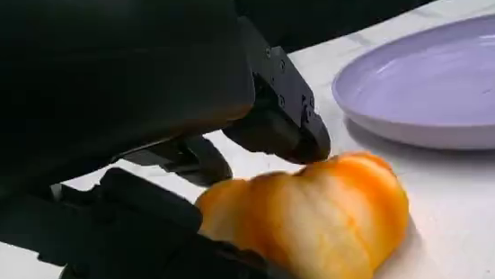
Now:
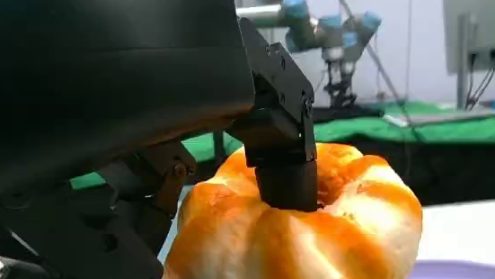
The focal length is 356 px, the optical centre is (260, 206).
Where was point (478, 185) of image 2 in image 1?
out of view
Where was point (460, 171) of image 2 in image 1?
out of view
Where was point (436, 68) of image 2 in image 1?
out of view
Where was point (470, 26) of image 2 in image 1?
out of view
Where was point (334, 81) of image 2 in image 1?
out of view
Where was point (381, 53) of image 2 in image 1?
out of view
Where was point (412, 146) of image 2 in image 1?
out of view
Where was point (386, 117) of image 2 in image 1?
out of view
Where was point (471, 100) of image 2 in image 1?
out of view
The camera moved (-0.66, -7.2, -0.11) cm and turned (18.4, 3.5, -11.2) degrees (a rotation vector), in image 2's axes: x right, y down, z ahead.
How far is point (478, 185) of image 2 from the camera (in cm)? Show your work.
Same point in image 1: out of view, so can't triangulate
Depth by eye ≈ 89.1 cm
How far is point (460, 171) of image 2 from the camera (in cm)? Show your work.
Same point in image 1: out of view, so can't triangulate
Depth by eye ≈ 88.3 cm
